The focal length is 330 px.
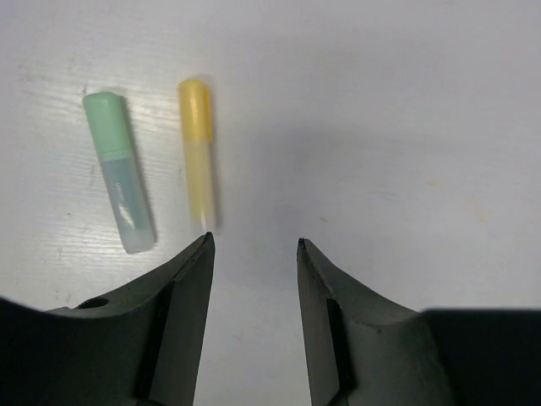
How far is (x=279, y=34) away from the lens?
252 mm

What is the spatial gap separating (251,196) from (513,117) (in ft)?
0.85

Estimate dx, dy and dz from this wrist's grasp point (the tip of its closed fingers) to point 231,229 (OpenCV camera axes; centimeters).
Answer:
(-2.6, 0.3, 12.7)

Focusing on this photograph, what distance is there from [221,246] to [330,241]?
9.7cm

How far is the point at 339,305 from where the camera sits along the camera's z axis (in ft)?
0.25

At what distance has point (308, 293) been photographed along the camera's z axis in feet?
0.36

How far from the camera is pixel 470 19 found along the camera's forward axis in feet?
0.92

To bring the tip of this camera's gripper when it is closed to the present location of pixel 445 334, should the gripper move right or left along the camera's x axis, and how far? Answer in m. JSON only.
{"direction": "right", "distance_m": 0.024}

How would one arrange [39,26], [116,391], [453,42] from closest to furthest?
1. [116,391]
2. [39,26]
3. [453,42]

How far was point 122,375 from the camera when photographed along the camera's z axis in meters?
0.06

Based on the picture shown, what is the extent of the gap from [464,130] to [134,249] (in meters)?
0.31

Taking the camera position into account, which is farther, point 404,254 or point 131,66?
point 404,254

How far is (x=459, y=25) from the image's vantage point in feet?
0.92

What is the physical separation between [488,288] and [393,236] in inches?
5.22

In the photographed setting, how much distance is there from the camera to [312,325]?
4.00 inches

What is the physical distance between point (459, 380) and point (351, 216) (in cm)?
27.1

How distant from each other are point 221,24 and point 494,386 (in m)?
0.27

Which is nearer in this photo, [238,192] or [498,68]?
[238,192]

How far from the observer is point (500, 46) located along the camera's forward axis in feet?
0.95

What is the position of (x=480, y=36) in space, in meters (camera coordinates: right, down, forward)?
(0.184, -0.147, 0.285)

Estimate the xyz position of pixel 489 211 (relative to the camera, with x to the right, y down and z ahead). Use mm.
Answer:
(218, 6, 324)

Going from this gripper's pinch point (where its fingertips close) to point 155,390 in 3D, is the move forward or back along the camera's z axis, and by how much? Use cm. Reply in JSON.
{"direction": "back", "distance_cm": 7.1}

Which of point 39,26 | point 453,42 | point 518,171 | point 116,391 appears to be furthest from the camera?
point 518,171

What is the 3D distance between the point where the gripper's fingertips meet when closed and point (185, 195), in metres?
0.13

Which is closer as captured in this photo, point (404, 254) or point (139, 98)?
point (139, 98)

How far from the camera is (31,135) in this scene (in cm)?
23.4

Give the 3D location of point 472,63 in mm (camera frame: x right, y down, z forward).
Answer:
(179, -125, 288)
